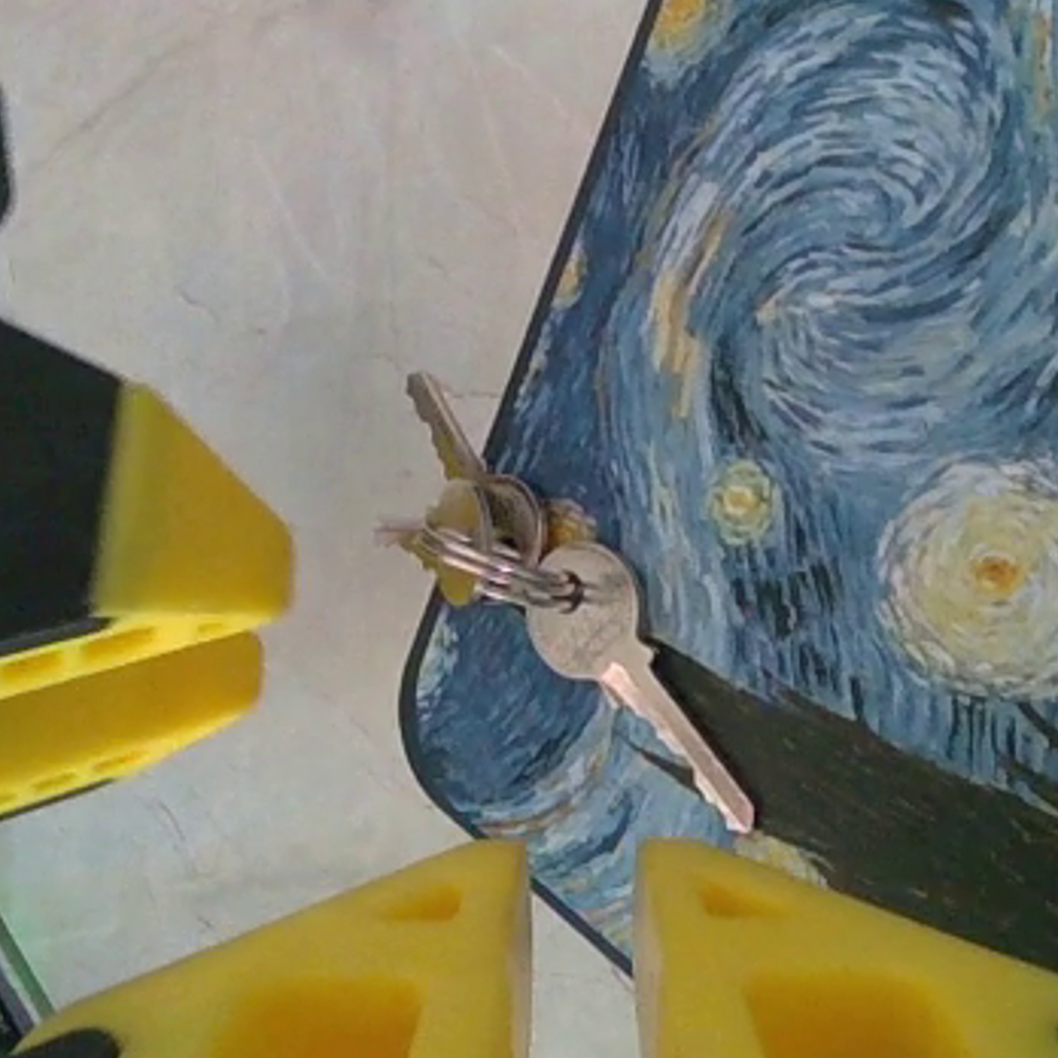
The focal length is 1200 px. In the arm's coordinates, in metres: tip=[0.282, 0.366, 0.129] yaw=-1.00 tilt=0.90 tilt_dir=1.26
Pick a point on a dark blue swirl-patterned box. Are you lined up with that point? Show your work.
Dark blue swirl-patterned box: at (1029, 205)
Where the gripper would land if it went straight down: (821, 845)
Error right in the picture ≈ 0.027 m
Error up in the picture ≈ 0.062 m
Picture right, in the arm's axes = (cos(yaw), sin(yaw)) = (cos(-1.00), sin(-1.00)) = (0.540, -0.841)
Picture up, in the arm's axes = (-sin(yaw), cos(yaw)) = (0.841, 0.540)
Move = error right * picture right + error up * picture up = 0.027 * (0.540, -0.841) + 0.062 * (0.841, 0.540) = (0.067, 0.011) m
Goal = tip + move = (0.282, 0.366) + (0.067, 0.011) = (0.349, 0.377) m
Distance to move = sqrt(0.067^2 + 0.011^2) = 0.068 m
Lined up (within 0.02 m)? 0.068 >= 0.02, so no
